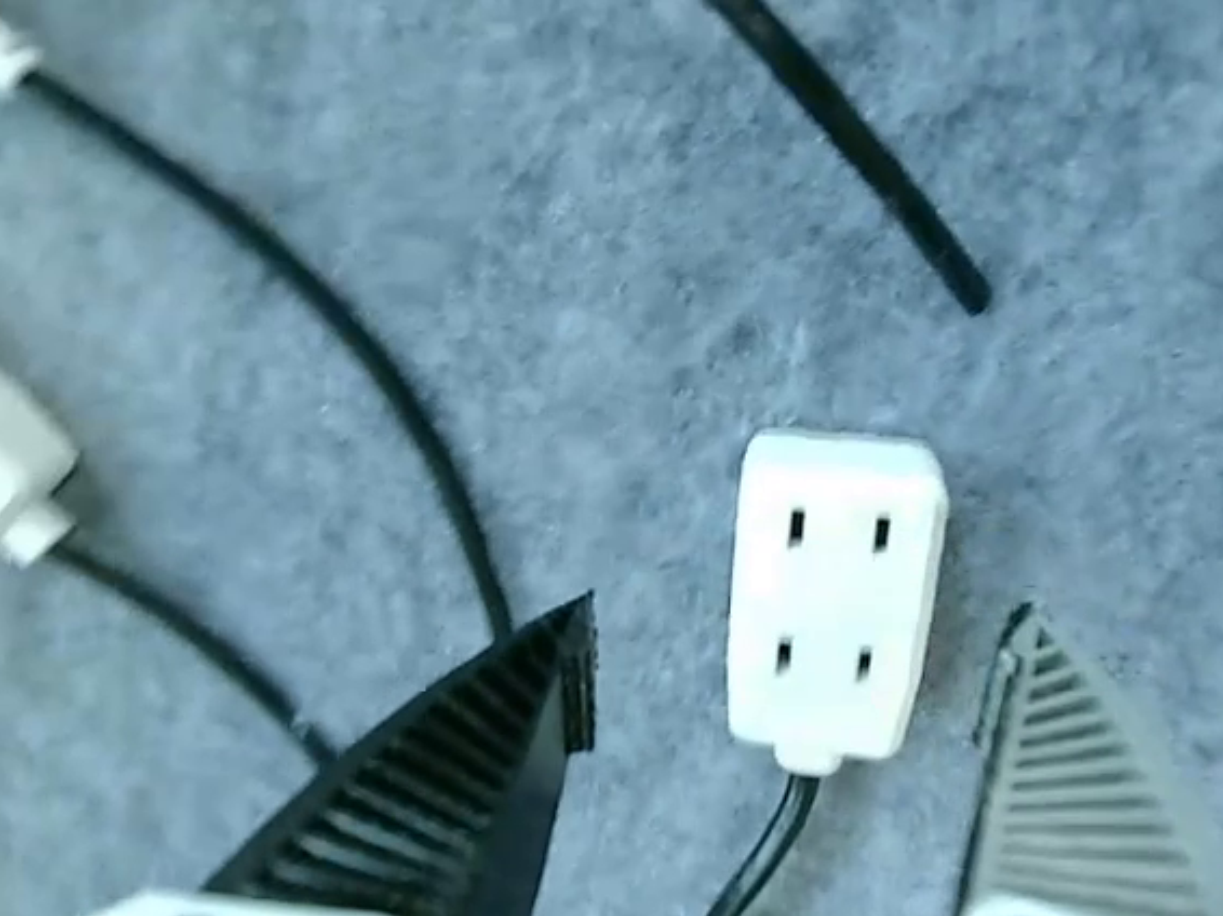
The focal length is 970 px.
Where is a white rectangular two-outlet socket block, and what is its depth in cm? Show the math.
Position in the image: (839, 590)
Edge pixels: (815, 776), (849, 435)
Size in pixels = sqrt((849 - 815)**2 + (776 - 435)**2) = 343 px
Real size ~ 5.8 cm
Depth = focal length * real size / size in pixels = 970 * 5.8 / 343 = 16.4 cm
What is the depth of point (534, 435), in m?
0.16
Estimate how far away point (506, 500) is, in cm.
16.7
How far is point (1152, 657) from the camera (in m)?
0.16
